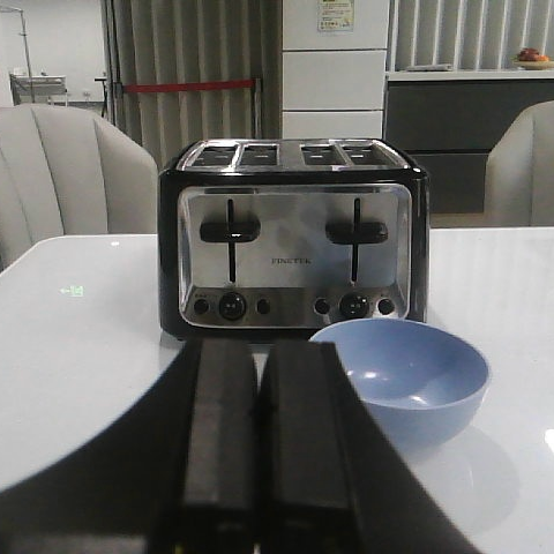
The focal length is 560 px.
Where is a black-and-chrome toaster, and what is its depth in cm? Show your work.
Position in the image: (292, 253)
Opposite edges: (158, 241), (428, 239)
Size in the image = sqrt((428 - 158)^2 + (241 - 239)^2) = 270 px
Physical size: about 25.0 cm
Depth = focal length * physical size / size in the image = 560 * 25.0 / 270 = 51.9 cm
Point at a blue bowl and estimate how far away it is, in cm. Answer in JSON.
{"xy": [402, 379], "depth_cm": 47.4}
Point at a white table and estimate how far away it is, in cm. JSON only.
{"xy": [53, 359], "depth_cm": 54.5}
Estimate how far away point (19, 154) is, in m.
1.428
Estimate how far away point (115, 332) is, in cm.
59.7
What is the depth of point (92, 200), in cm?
160.9
